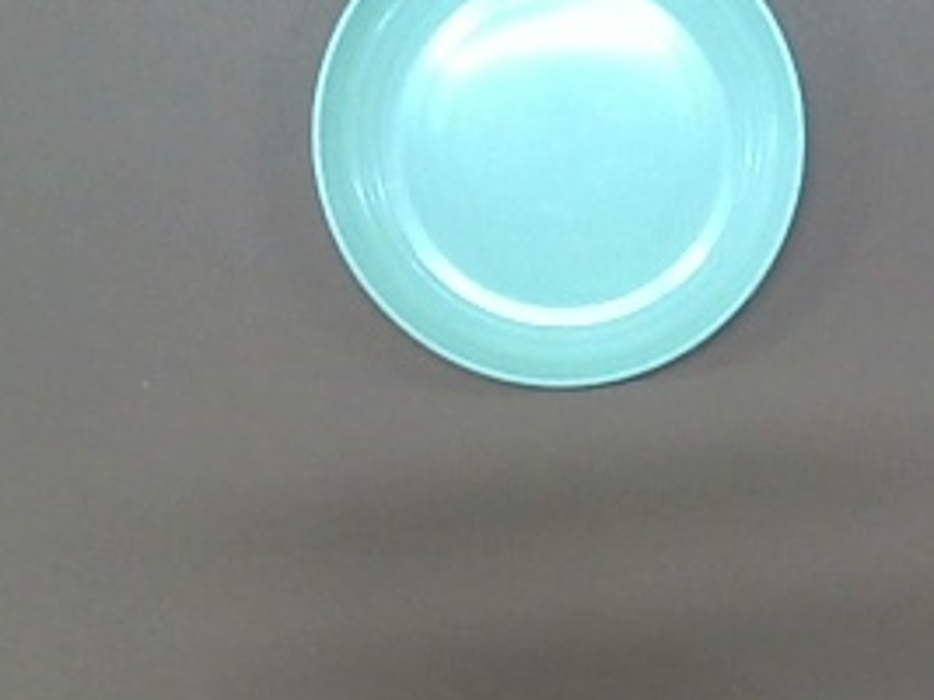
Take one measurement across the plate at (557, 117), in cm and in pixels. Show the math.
True size ≈ 19.6 cm
Edges: (316, 136), (802, 136)
Apparent size = 802 − 316 = 486 px
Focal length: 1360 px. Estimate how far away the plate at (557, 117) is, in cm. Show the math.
Depth = focal length × true size / apparent size = 1360 × 19.6 / 486 = 54.8 cm
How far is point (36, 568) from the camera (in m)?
0.60
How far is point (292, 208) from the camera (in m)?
0.57
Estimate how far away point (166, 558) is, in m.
0.60
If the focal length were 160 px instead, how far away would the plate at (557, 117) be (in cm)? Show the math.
Depth = focal length × true size / apparent size = 160 × 19.6 / 486 = 6.5 cm
